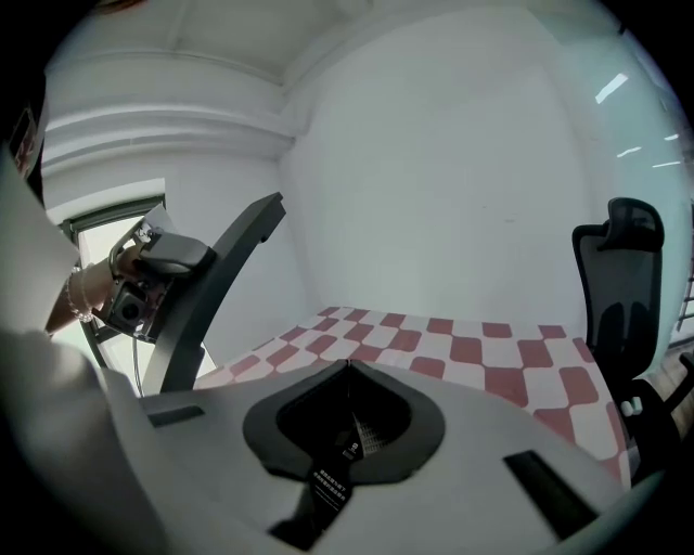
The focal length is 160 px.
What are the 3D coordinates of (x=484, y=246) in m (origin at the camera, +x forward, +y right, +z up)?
(0.708, 0.700, 0.157)

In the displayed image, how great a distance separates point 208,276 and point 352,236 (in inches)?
43.72

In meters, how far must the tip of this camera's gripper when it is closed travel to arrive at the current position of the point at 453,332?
0.36

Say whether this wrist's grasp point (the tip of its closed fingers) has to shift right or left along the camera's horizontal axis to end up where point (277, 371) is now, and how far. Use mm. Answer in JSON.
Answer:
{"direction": "left", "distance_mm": 166}

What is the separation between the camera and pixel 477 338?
29.9cm

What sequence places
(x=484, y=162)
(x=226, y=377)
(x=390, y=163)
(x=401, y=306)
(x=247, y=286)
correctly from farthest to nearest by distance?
(x=247, y=286)
(x=401, y=306)
(x=390, y=163)
(x=484, y=162)
(x=226, y=377)

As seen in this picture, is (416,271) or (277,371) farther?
(416,271)

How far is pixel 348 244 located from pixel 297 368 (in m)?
0.97

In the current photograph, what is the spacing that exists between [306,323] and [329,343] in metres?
0.18

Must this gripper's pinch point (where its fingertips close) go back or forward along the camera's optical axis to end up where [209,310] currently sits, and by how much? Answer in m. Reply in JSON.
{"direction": "back", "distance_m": 0.022}

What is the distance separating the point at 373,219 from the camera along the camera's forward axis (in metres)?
1.02

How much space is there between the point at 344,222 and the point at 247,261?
0.87 meters

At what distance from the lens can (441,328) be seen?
37.4 centimetres

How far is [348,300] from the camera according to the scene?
136.5 centimetres

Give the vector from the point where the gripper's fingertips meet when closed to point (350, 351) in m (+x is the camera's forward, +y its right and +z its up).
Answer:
(0.268, 0.009, -0.129)

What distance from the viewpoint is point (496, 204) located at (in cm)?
61.4

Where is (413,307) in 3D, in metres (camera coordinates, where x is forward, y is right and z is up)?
(1.041, 0.424, -0.205)

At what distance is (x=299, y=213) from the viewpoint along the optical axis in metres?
1.40

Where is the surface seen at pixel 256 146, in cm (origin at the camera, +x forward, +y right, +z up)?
(107.7, -80.7, 112.1)

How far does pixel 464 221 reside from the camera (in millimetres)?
733

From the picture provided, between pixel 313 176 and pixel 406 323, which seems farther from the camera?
pixel 313 176

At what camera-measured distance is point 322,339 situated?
0.45m

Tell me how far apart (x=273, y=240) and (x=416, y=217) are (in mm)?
1227

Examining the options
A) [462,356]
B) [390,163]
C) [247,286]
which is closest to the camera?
[462,356]

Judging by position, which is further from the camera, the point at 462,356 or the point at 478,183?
the point at 478,183

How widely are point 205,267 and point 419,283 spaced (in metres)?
1.03

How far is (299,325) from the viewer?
1.864 ft
